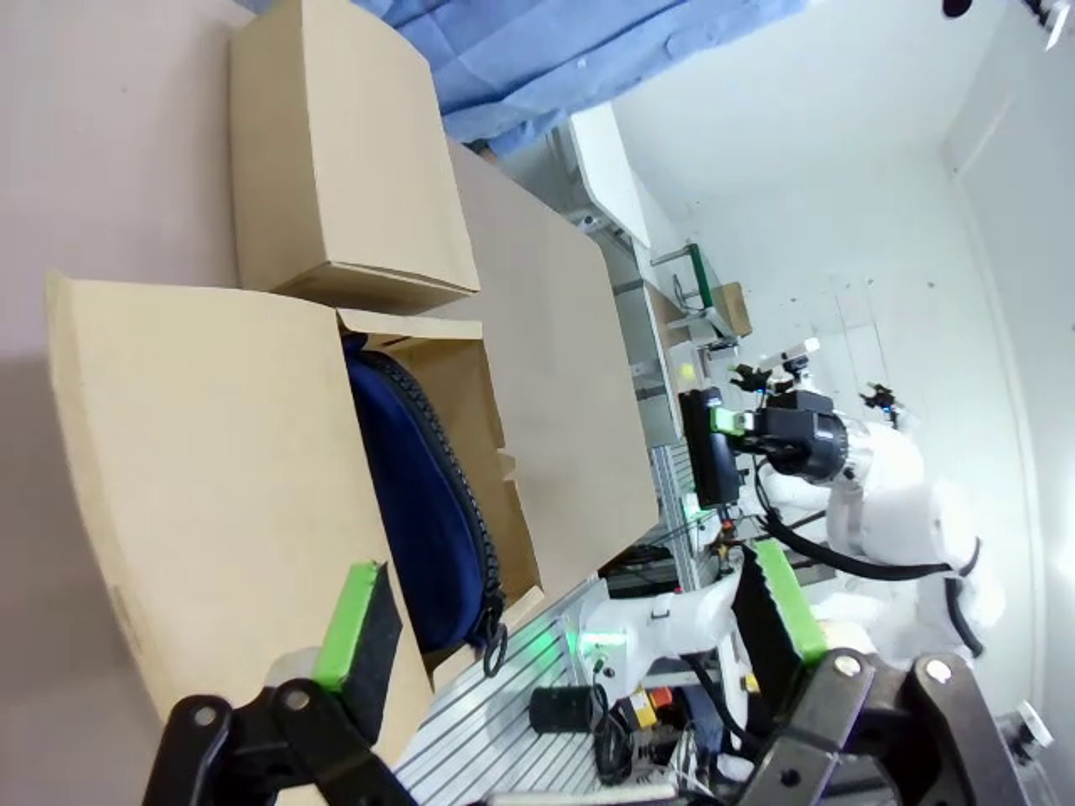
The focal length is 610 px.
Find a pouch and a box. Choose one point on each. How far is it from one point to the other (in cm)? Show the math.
Pouch: pixel (422, 506), depth ~ 37.0 cm
Box: pixel (204, 437), depth ~ 22.0 cm
Gap across the image ~ 7.9 cm
Depth gap = 37.0 - 22.0 = 15.0 cm
Total distance = sqrt(gap across the image**2 + depth gap**2) = sqrt(7.9**2 + 15.0**2) = 17.0 cm
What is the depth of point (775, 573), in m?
0.12
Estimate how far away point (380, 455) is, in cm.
37.5
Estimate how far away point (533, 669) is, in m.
0.90
